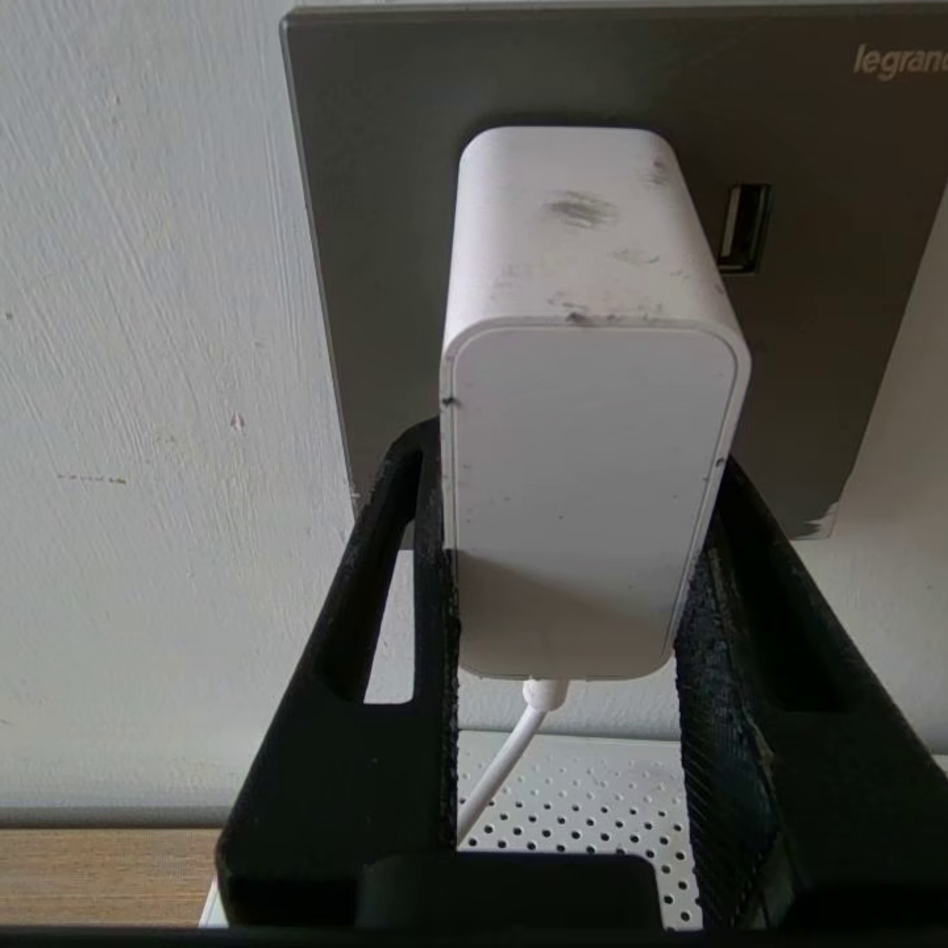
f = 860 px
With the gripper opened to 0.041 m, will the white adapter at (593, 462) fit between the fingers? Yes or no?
Yes
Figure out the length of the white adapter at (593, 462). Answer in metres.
0.074 m
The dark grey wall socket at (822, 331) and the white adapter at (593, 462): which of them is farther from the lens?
The dark grey wall socket
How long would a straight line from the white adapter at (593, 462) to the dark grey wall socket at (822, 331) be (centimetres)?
6.7 cm
